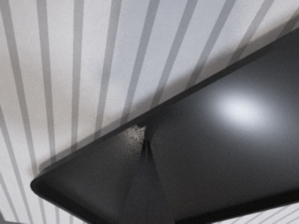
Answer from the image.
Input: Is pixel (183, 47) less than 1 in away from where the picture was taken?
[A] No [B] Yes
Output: A
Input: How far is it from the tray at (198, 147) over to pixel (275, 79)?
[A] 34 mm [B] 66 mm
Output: B
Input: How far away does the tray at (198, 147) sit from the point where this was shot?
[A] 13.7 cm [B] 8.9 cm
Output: B
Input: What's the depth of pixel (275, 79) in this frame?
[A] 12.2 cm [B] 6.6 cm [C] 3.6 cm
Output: B
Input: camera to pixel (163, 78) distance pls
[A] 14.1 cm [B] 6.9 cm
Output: B
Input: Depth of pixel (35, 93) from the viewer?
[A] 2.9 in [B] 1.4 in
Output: A
